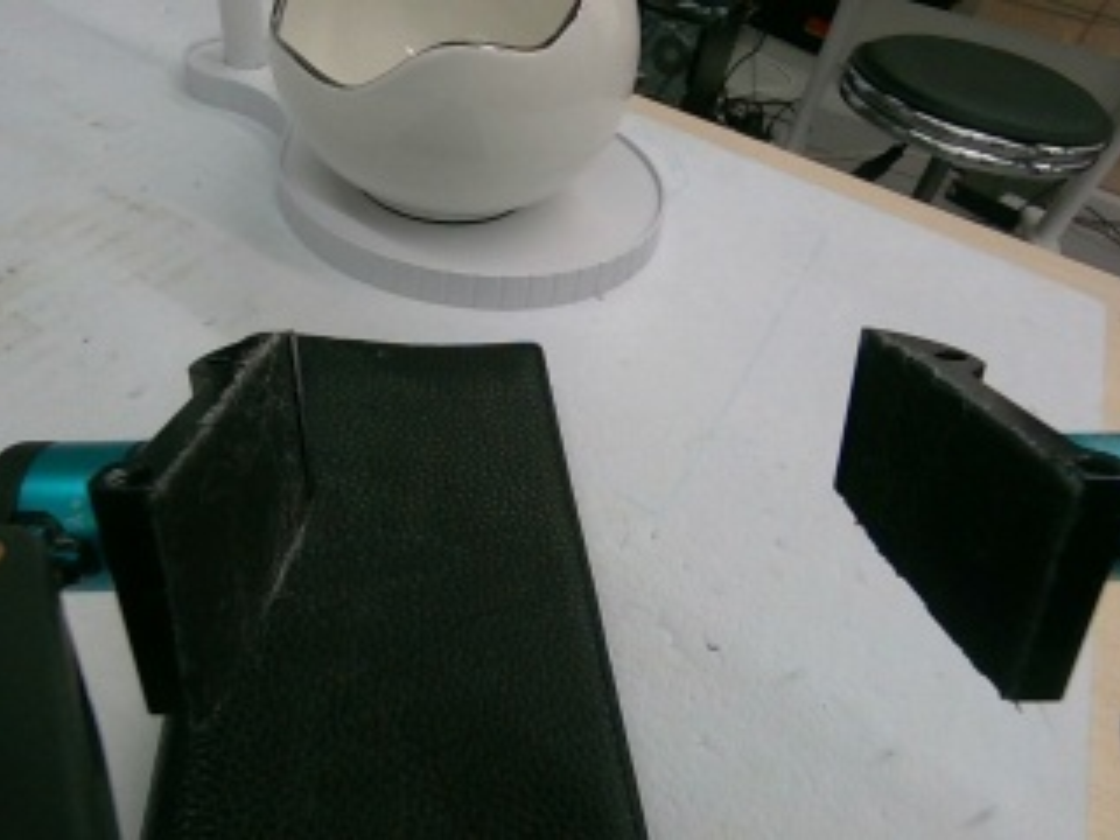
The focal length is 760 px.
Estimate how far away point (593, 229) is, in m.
0.310
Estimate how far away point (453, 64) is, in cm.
22.5
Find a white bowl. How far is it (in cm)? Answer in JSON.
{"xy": [456, 96], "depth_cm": 23.1}
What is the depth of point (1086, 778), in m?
0.185
